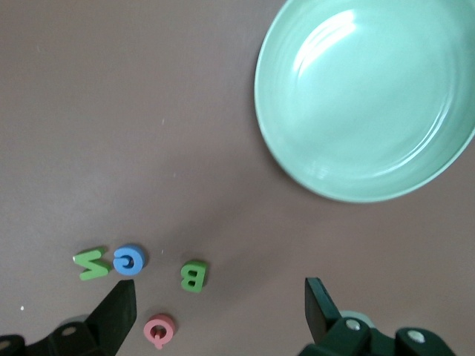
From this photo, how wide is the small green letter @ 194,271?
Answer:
Probably around 0.025 m.
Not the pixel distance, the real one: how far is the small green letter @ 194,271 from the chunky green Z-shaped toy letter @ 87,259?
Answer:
Around 0.110 m.
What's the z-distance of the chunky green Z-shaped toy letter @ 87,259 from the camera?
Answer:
Depth: 0.296 m.
